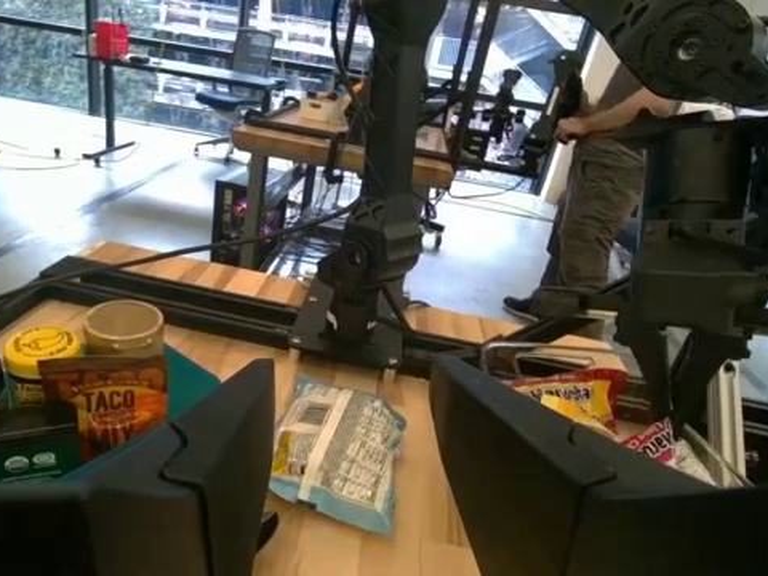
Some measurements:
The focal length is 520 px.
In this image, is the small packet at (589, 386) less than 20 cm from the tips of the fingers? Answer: Nope
